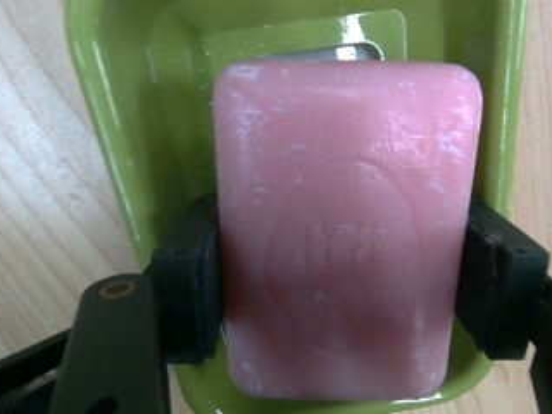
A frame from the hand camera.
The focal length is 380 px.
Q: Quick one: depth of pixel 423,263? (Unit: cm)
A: ~7.3 centimetres
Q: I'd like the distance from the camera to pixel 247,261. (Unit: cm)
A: ~7.7 centimetres
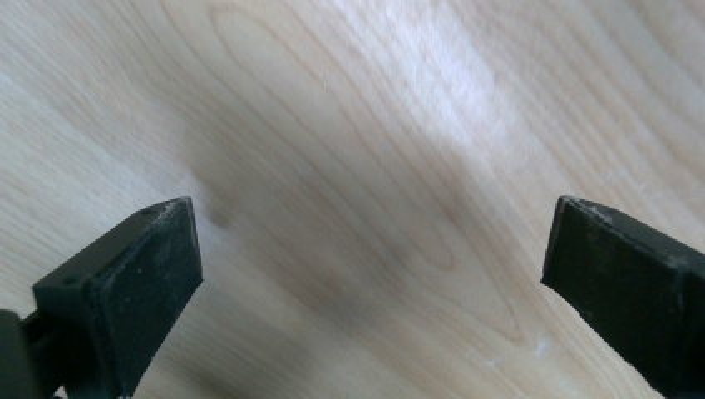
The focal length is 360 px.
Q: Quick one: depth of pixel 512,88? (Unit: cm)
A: ~10.5 centimetres
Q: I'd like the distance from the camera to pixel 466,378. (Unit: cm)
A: ~14.2 centimetres
